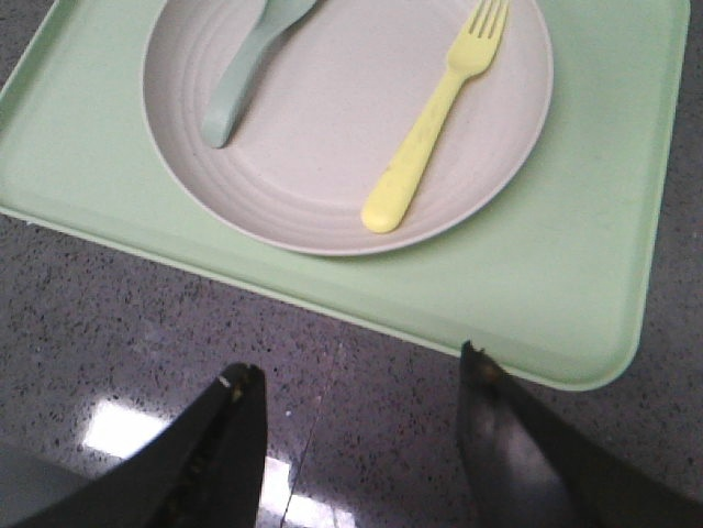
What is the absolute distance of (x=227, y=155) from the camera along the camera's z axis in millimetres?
314

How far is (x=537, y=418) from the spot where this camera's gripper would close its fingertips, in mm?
41

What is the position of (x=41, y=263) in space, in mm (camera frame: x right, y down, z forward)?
(-171, 7, 305)

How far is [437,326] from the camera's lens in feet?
0.91

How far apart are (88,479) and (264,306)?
119mm

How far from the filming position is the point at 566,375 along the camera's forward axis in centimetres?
26.4

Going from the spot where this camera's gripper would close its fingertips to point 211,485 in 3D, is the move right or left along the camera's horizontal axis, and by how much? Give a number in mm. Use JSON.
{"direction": "left", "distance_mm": 23}

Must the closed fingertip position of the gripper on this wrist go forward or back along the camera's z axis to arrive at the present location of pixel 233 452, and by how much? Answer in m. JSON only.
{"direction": "back", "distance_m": 0.024}

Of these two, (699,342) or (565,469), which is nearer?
(565,469)

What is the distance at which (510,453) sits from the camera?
0.08 metres

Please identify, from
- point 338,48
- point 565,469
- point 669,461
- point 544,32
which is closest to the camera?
point 565,469

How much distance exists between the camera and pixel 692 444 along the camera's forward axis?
256mm

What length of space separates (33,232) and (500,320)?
26.4 cm

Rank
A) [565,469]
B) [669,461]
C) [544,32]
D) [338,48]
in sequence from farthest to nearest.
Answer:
[338,48] → [544,32] → [669,461] → [565,469]

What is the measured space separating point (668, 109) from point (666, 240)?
75 millimetres

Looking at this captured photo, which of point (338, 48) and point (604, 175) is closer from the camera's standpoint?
point (604, 175)

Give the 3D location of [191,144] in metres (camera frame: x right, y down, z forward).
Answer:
(-0.088, -0.060, 0.306)

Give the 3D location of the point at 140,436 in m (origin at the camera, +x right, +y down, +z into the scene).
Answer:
(-0.104, 0.092, 0.273)

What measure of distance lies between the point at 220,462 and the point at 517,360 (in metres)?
0.21

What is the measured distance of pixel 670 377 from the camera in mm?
267

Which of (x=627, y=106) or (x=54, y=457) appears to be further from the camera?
(x=627, y=106)

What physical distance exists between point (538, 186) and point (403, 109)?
8.9 cm

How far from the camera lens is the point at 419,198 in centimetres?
29.8

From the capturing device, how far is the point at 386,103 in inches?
12.60

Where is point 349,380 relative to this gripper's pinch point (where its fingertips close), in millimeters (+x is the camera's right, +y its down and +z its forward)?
(-2, 34, 159)

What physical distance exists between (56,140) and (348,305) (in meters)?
0.20

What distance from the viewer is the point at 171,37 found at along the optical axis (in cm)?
31.8
